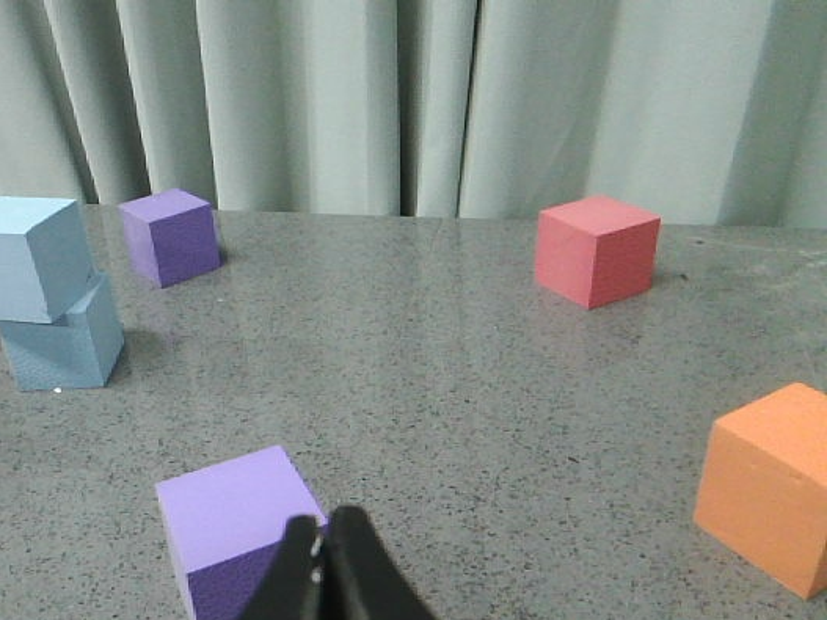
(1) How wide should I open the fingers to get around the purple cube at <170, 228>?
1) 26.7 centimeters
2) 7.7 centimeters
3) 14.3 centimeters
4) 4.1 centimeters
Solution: 2) 7.7 centimeters
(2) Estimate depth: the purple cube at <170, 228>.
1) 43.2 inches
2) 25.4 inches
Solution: 2) 25.4 inches
